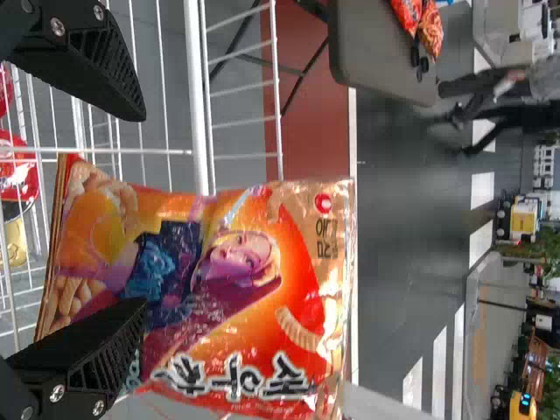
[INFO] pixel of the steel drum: No steel drum in view
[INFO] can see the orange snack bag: Yes
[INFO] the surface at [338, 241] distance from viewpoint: 0.217 m
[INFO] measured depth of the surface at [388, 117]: 2.750 m
